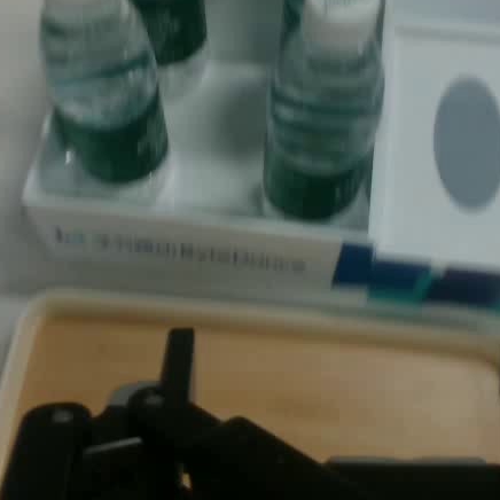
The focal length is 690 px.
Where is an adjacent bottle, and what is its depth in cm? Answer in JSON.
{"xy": [327, 90], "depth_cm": 32.0}
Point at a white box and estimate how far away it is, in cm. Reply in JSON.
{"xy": [470, 231], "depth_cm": 37.6}
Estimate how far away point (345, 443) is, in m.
0.39
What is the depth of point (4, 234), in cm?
46.0
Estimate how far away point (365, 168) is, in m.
0.38
